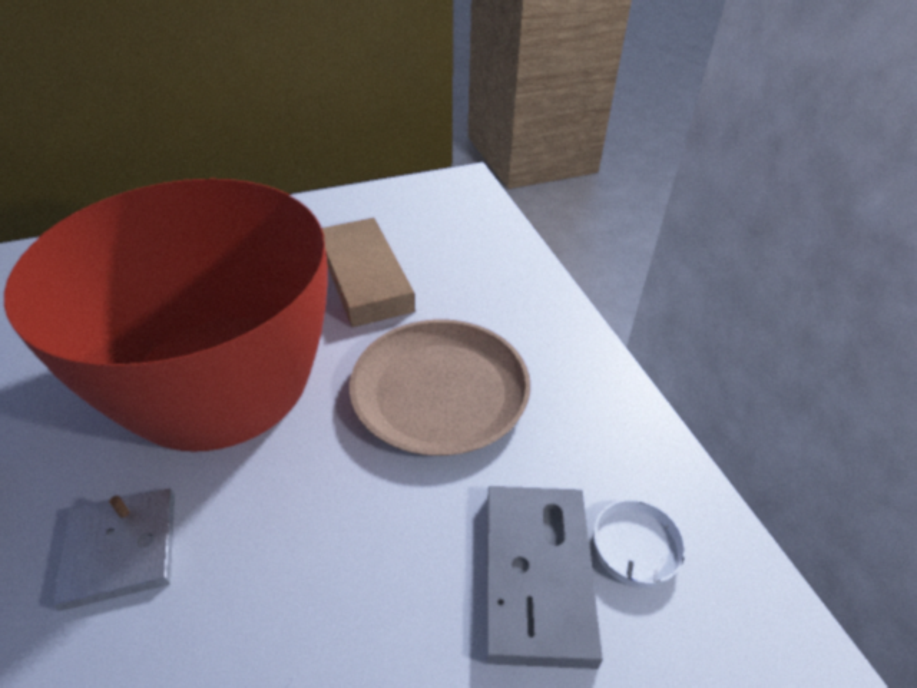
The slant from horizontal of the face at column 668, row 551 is 1 degree.
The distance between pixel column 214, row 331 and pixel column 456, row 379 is 23.3 centimetres.
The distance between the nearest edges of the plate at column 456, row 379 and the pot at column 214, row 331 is 3.2 centimetres.
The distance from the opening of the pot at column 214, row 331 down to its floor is 13.0 centimetres.
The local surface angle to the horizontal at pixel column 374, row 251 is 0 degrees.
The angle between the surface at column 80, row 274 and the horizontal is 79 degrees.
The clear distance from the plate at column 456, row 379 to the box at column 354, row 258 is 2.9 centimetres.
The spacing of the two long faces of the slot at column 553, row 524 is 1.4 centimetres.
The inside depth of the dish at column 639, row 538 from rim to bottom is 1.0 centimetres.
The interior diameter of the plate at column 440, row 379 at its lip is 14.3 centimetres.
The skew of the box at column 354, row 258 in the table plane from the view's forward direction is 22 degrees.
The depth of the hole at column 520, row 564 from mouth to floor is 0.5 centimetres.
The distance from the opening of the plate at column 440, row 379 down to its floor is 1.4 centimetres.
